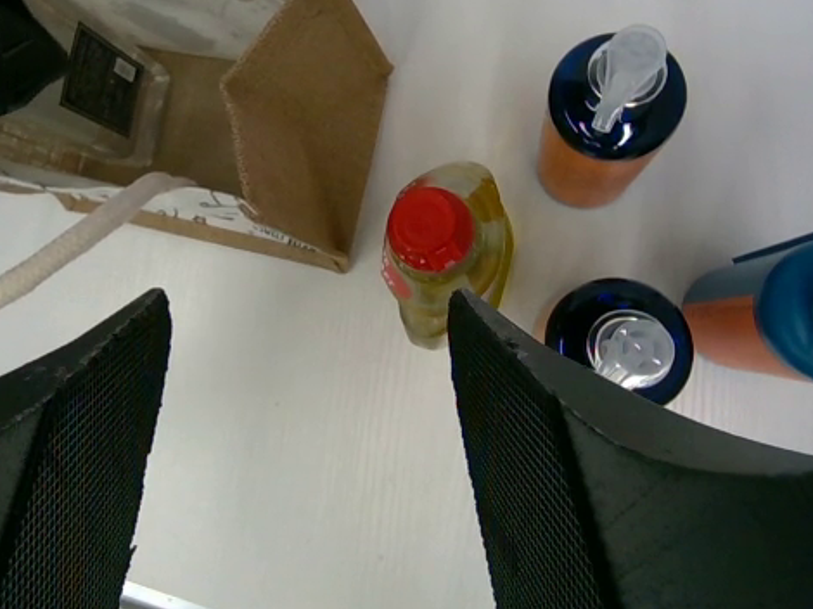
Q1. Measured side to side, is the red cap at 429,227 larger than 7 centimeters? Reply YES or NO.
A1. NO

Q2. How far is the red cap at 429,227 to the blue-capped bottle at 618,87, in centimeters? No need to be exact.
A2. 9 centimeters or so.

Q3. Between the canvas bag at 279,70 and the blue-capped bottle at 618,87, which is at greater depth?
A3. That's the canvas bag.

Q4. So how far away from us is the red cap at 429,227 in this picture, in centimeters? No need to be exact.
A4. It's 23 centimeters away.

